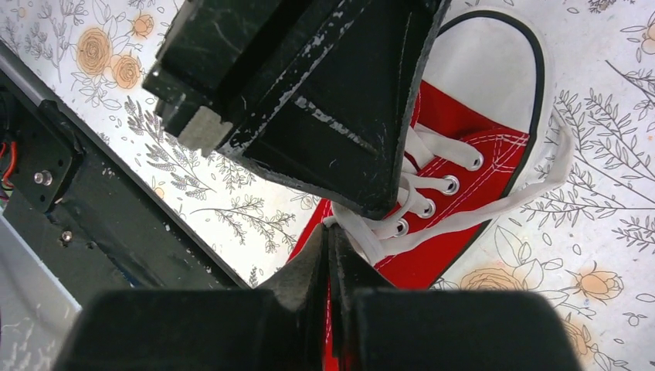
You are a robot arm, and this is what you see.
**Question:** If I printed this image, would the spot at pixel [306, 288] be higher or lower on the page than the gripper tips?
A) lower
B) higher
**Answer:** A) lower

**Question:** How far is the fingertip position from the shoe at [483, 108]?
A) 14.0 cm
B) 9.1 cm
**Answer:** B) 9.1 cm

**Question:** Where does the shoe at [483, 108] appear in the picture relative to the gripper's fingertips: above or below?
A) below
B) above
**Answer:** B) above

